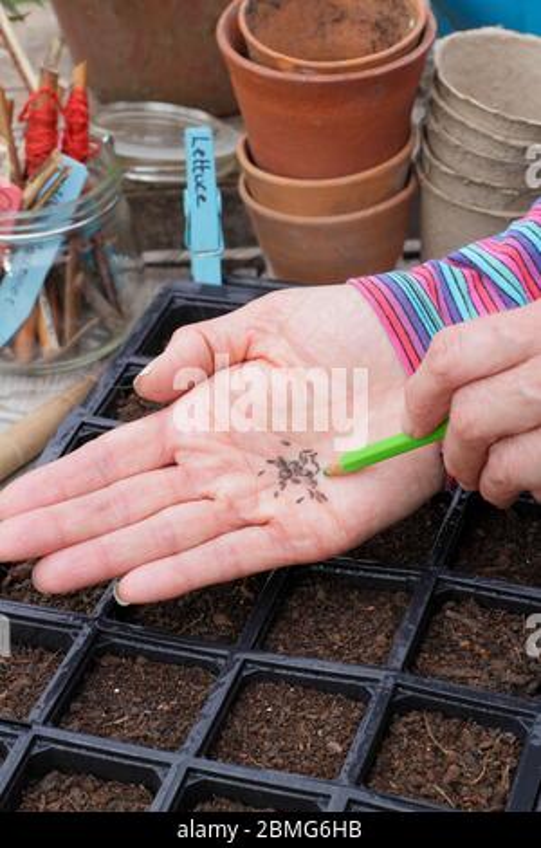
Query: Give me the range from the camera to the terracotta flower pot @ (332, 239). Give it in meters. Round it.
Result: 0.99 m
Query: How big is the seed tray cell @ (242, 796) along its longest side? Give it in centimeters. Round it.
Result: 5 cm
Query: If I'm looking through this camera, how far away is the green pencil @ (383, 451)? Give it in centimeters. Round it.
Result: 78 cm
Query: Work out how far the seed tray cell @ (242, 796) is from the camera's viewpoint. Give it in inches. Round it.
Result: 29 in
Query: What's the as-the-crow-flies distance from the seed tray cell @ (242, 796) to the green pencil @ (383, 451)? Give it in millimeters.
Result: 140 mm
